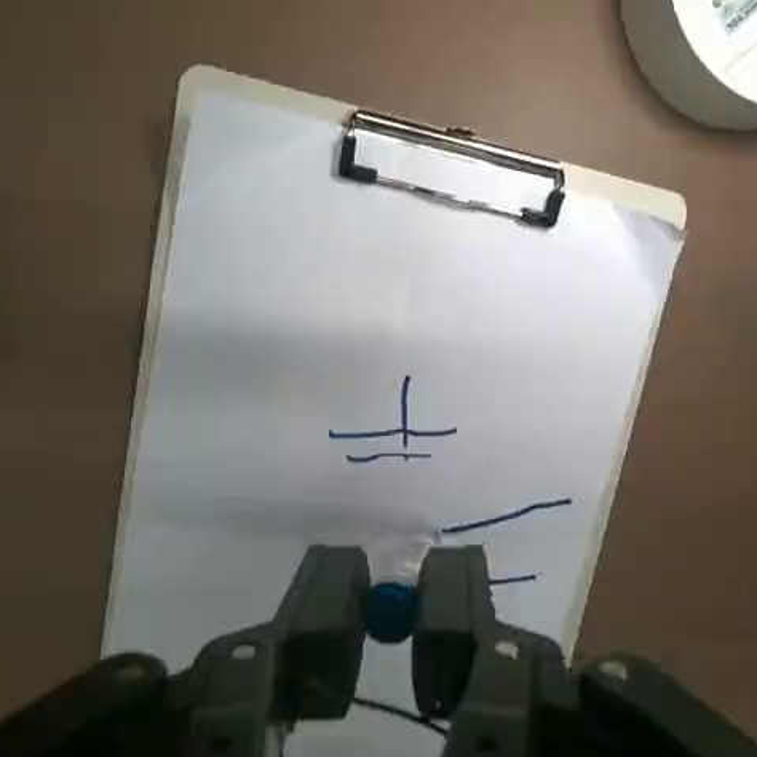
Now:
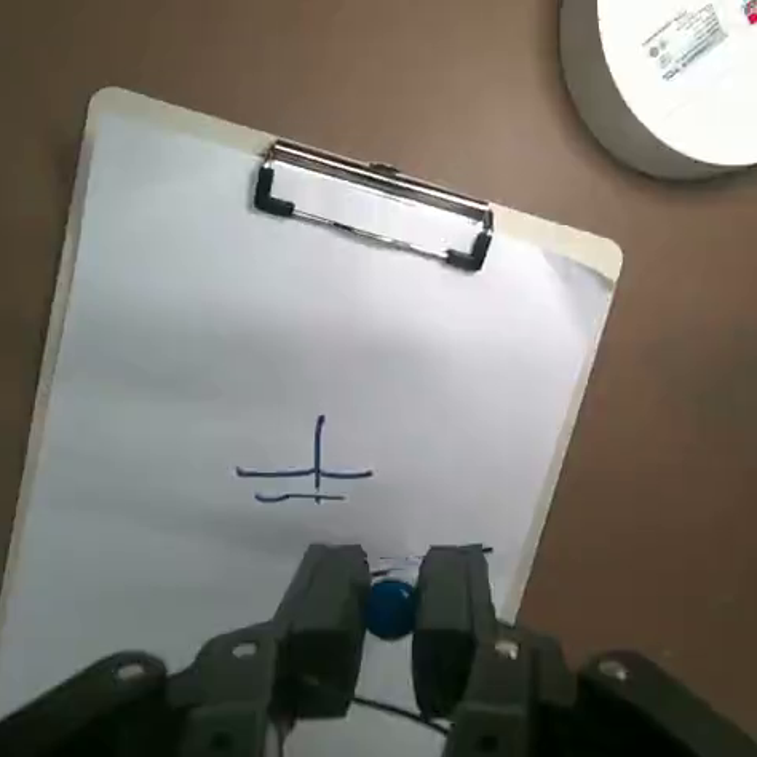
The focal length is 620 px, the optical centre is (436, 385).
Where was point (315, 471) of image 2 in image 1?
[403, 430]
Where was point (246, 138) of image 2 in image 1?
[330, 109]
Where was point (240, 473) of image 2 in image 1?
[332, 435]
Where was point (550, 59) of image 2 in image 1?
[611, 18]
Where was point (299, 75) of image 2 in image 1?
[375, 46]
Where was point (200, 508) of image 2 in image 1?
[296, 470]
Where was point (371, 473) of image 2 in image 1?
[455, 430]
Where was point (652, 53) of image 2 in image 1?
[715, 3]
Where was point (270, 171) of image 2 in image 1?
[353, 140]
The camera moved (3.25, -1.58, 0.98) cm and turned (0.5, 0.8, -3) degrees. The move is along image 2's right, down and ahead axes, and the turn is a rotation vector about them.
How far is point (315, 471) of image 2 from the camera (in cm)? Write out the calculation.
Same point in image 1: (403, 430)
Lens distortion: small
Corrected for the turn = (403, 430) rotated by (-0.5, -0.8, 3) degrees = (392, 433)
Parallax in x = 392 − 315 = 77 px
Pixels from centre = 392 − 436 = -44 px
Depth = (focal length × move right − pixels from centre × move ahead) / parallax = (620 × 3.25 − (-44) × 0.98) / 77 = (2015 − (-43.12)) / 77 = 2058.12 / 77 = 26.7 cm
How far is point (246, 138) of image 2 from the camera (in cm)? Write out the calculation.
Same point in image 1: (330, 109)
Lens distortion: small
Corrected for the turn = (330, 109) rotated by (-0.5, -0.8, 3) degrees = (336, 109)
Parallax in x = 336 − 246 = 90 px
Pixels from centre = 336 − 436 = -100 px
Depth = (focal length × move right − pixels from centre × move ahead) / parallax = (620 × 3.25 − (-100) × 0.98) / 90 = (2015 − (-98)) / 90 = 2113 / 90 = 23.5 cm
